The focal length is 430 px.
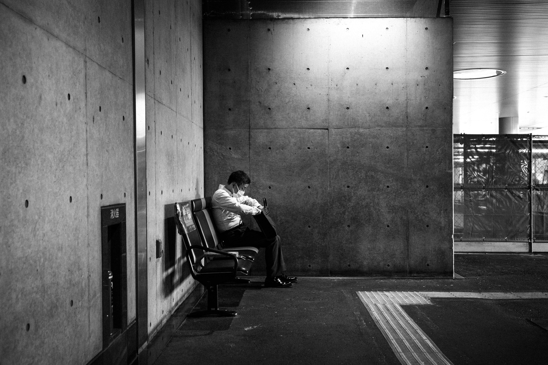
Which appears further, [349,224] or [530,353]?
[349,224]

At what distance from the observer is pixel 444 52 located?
6.05 meters

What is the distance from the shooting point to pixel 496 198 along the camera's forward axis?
7910 mm

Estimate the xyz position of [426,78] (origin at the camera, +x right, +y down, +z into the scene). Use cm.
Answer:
(214, -147, 607)

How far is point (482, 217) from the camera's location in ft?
26.0

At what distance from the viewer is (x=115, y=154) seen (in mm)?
2936

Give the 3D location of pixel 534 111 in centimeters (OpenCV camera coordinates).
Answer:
(1005, -273, 1666)

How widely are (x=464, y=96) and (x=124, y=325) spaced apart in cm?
1338

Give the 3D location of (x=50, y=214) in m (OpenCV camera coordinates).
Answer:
(-1.10, 0.16, 2.12)

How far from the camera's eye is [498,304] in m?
4.63

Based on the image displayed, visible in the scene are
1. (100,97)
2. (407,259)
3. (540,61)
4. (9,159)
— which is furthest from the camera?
(540,61)

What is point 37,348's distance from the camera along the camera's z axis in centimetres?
197

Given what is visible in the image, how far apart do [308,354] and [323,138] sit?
11.3ft

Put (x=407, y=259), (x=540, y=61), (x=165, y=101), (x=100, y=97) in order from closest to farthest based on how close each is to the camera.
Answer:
(x=100, y=97), (x=165, y=101), (x=407, y=259), (x=540, y=61)

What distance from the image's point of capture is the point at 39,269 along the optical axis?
2006 millimetres

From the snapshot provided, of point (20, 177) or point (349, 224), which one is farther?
point (349, 224)

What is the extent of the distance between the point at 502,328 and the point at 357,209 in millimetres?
2558

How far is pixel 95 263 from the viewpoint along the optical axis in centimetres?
263

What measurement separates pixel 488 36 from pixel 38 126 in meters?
8.24

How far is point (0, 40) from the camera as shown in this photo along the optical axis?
5.69 feet

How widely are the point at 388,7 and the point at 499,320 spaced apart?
4289 millimetres

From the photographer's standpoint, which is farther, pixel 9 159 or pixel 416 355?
pixel 416 355

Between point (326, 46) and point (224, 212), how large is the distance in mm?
2788
